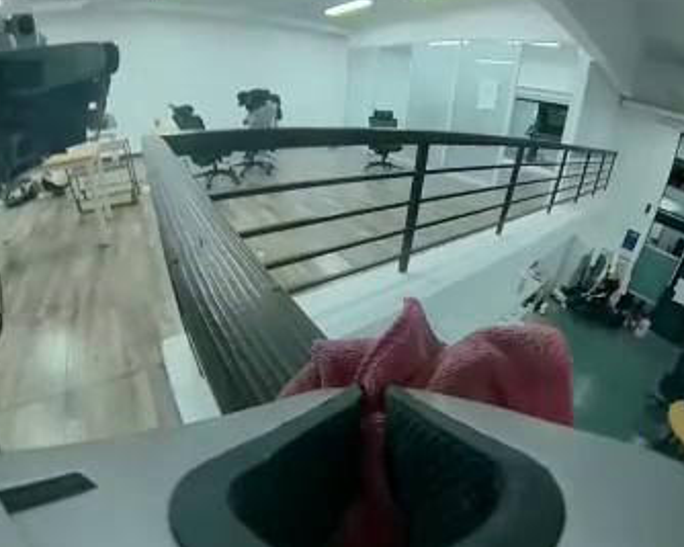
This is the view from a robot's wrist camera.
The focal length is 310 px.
| pixel (222, 48) distance to camera | 5.3m |
| pixel (132, 390) camera depth | 1.3m |
| pixel (179, 35) / pixel (222, 48) distance | 0.9m |
| camera depth of pixel (562, 101) | 5.6m |
| depth of pixel (179, 35) | 4.7m |
| which farther pixel (504, 248) vs pixel (113, 289) | Pixel (504, 248) |
